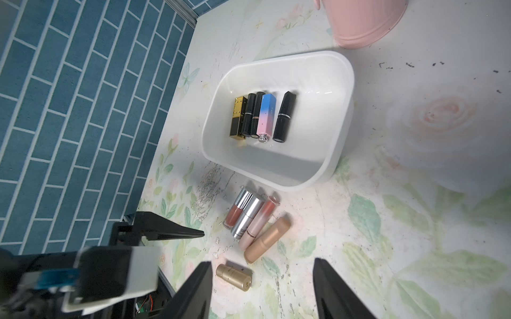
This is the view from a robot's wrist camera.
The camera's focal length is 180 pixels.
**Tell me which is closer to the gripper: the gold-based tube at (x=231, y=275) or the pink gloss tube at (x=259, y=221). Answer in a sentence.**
I'd say the pink gloss tube.

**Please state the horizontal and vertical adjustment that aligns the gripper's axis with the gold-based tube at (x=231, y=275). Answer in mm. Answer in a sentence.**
Move the gripper 44 millimetres to the left and 190 millimetres down.

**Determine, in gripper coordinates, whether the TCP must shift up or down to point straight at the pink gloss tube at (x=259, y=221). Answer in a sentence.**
Move the gripper down.

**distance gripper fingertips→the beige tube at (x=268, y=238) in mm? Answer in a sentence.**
Distance is 178 millimetres.

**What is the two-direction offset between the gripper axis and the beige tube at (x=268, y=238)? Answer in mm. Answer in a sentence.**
To center the beige tube at (x=268, y=238) on the tool axis, the gripper moves 14 millimetres to the right and 121 millimetres down.

